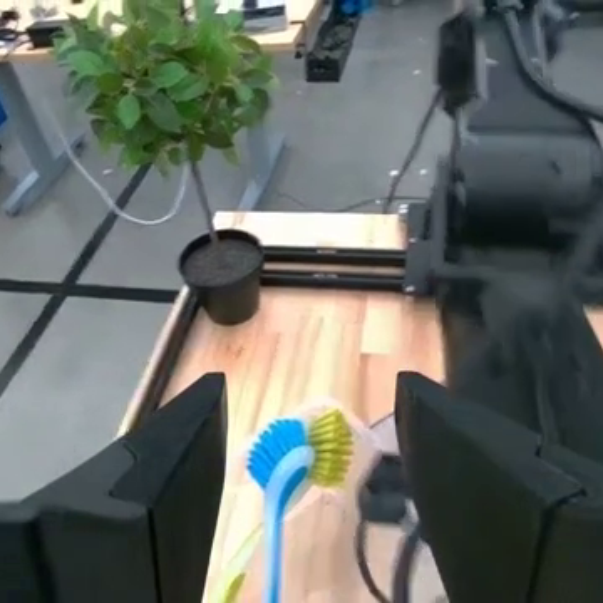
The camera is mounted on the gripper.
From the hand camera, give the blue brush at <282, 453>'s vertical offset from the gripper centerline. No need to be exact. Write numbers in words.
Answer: Down by two hundred seventeen millimetres
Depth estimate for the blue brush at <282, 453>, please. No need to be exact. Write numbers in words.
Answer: Four hundred fifty-eight millimetres
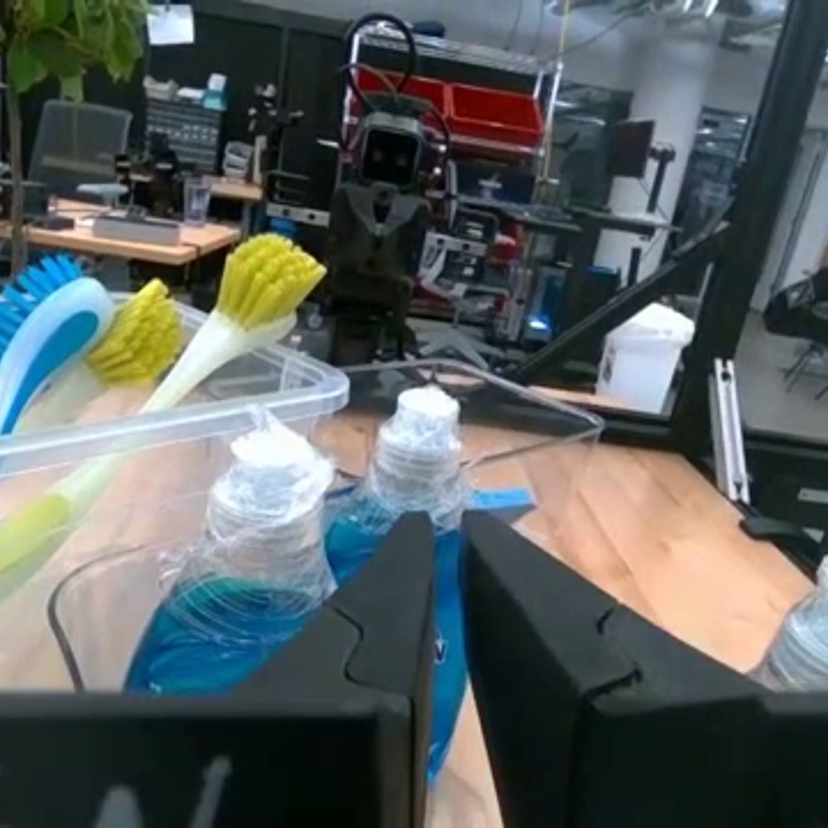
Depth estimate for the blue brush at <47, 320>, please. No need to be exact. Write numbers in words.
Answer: Three hundred forty-five millimetres
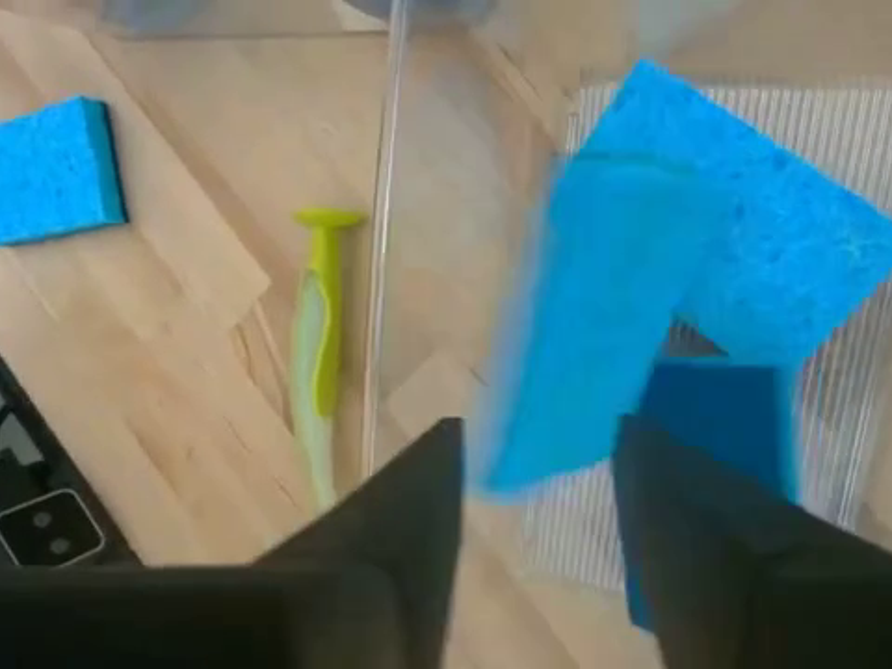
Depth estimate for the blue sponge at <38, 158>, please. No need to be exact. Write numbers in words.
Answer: Three hundred eighteen millimetres
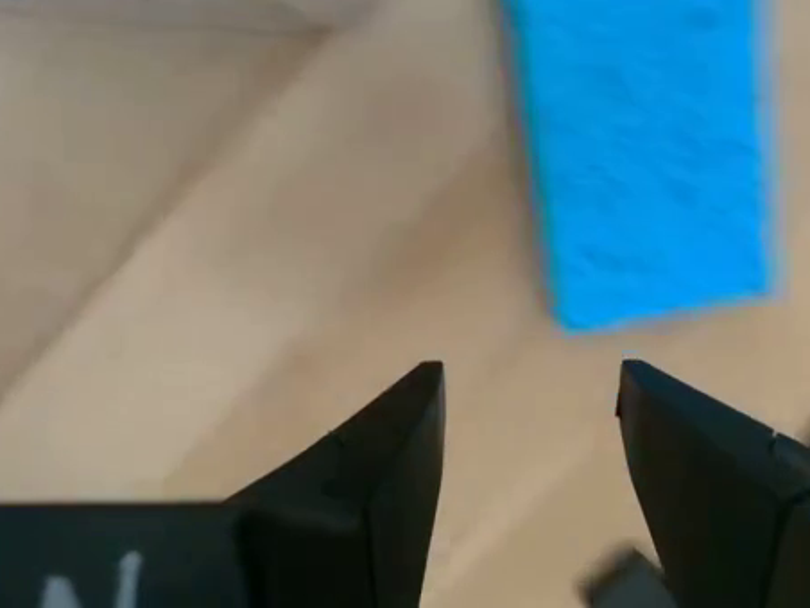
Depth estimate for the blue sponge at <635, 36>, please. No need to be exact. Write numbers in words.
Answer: One hundred forty-three millimetres
